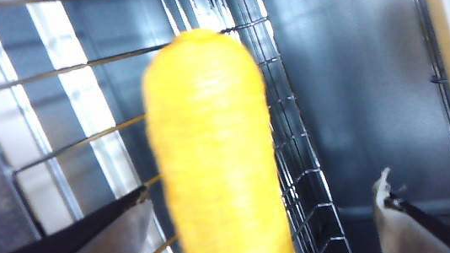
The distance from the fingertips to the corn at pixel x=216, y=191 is 1 in.
